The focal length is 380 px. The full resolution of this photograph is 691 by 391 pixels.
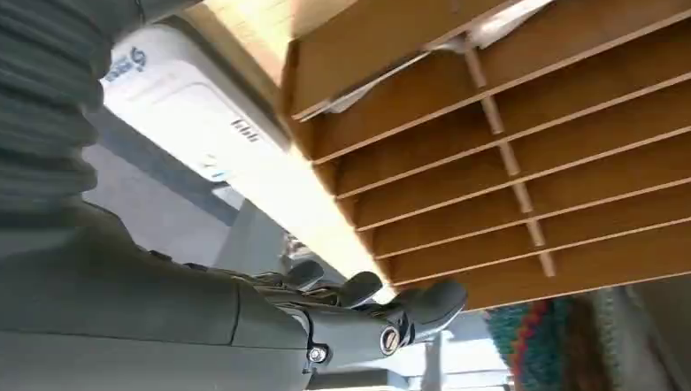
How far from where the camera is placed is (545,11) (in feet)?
0.595

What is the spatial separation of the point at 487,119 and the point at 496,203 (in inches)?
2.09

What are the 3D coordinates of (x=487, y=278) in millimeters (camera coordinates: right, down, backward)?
(96, 56, -256)

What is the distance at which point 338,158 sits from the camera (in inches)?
9.72

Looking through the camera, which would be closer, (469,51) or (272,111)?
(469,51)

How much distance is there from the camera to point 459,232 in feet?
0.750

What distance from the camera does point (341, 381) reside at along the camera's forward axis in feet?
18.447

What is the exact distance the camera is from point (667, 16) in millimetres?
146

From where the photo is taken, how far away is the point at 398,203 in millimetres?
232

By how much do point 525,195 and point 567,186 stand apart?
2.4 centimetres

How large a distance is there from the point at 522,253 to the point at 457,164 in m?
0.067

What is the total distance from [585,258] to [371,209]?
0.442 ft

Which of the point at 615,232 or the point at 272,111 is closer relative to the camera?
the point at 615,232

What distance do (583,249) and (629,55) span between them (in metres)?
0.116

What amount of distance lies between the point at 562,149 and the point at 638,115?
0.035m

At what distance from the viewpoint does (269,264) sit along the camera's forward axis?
1.532m

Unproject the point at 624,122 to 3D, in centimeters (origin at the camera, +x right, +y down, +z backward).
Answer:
(13.5, -3.5, -18.2)

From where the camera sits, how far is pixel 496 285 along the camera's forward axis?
0.824 feet

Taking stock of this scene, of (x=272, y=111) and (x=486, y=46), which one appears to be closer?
(x=486, y=46)

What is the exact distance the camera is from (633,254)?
218 mm

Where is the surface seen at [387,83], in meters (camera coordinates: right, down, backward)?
(0.024, -0.065, -0.221)
